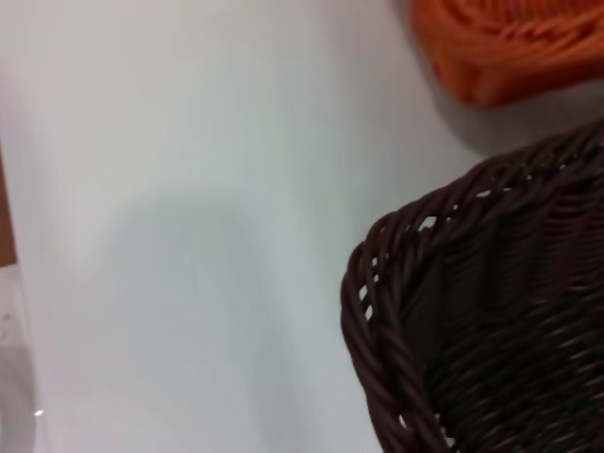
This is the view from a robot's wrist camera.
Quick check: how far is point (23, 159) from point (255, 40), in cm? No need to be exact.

12 cm

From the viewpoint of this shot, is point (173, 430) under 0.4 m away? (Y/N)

Y

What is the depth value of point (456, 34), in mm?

213 mm

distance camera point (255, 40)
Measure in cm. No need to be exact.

28 cm

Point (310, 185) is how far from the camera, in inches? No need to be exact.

10 in

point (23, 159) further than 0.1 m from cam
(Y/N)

Y

